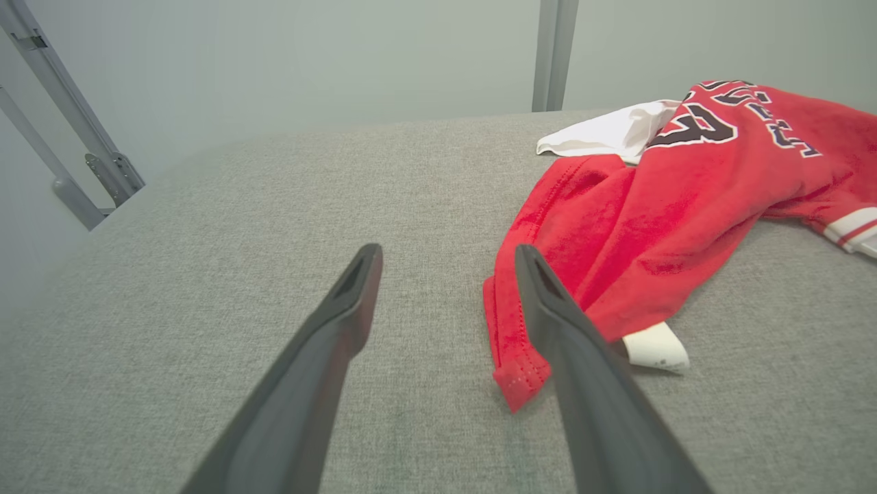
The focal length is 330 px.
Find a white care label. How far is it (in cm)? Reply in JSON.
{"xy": [656, 350], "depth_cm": 14.5}
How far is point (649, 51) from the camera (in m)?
0.65
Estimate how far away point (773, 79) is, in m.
0.67
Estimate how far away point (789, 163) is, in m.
0.20
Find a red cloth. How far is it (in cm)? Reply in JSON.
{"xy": [762, 151], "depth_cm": 19.8}
